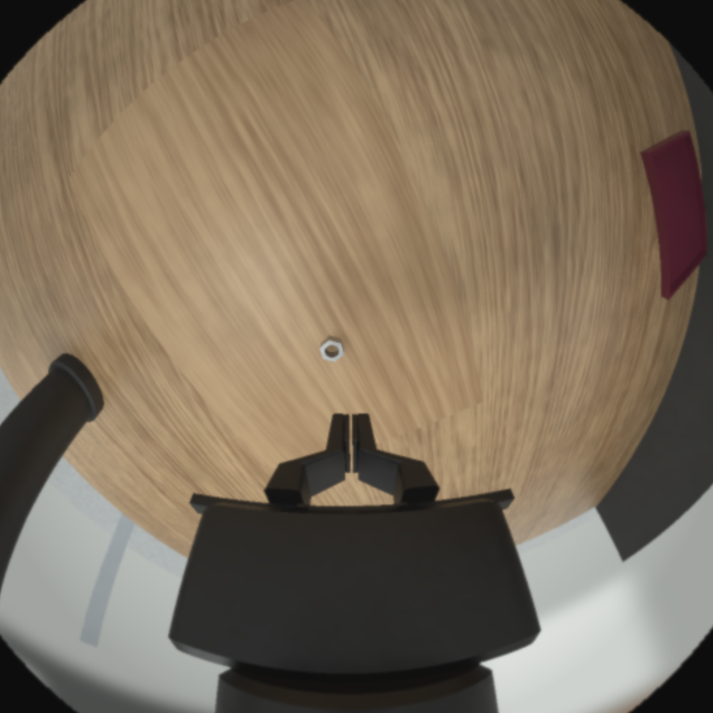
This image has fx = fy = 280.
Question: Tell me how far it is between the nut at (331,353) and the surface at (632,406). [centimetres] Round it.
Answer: around 49 cm

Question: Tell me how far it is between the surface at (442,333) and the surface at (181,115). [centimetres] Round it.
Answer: around 26 cm

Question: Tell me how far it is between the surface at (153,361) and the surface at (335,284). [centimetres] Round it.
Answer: around 18 cm

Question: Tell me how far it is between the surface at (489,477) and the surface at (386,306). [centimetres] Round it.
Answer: around 29 cm

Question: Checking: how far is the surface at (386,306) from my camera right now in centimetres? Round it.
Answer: around 20 cm

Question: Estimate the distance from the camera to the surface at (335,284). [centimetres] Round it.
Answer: around 19 cm

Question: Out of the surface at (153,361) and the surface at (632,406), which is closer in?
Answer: the surface at (153,361)

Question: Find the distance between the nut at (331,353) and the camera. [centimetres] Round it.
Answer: around 21 cm

